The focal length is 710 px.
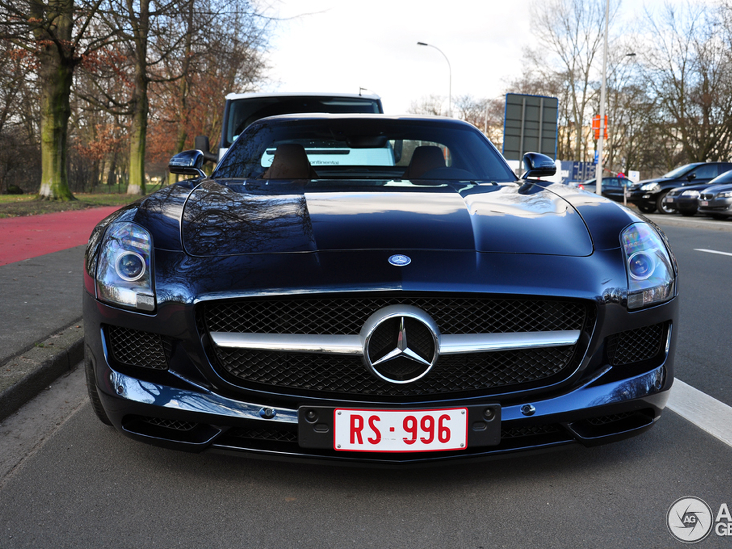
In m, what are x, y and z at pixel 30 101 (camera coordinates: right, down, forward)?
(-14.86, -7.69, 31.50)

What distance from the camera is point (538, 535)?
6.88 ft

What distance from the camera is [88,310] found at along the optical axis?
8.29 ft

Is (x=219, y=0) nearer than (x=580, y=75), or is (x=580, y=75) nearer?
(x=219, y=0)

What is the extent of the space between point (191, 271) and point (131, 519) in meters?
0.80

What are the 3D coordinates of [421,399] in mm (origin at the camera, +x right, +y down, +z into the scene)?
(179, 399, 2262)

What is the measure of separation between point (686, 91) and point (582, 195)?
3990 cm

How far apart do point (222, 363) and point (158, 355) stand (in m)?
0.22

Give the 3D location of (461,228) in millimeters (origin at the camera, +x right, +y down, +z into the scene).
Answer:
(350, -168, 2593)

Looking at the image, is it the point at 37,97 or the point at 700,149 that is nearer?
the point at 37,97

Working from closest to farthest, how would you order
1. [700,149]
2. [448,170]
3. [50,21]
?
1. [448,170]
2. [50,21]
3. [700,149]

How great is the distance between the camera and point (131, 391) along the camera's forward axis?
2.34m

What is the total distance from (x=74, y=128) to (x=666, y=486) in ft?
142

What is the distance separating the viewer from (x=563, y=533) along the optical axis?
6.92 feet

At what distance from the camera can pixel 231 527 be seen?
2162mm

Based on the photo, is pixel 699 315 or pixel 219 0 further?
pixel 219 0

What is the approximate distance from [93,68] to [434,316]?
19.6 m

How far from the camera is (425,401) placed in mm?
2244

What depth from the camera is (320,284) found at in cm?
227

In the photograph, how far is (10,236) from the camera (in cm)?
1045

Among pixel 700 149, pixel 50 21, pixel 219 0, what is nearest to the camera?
pixel 50 21

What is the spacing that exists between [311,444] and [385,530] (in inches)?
13.5

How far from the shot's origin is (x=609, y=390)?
7.74 feet
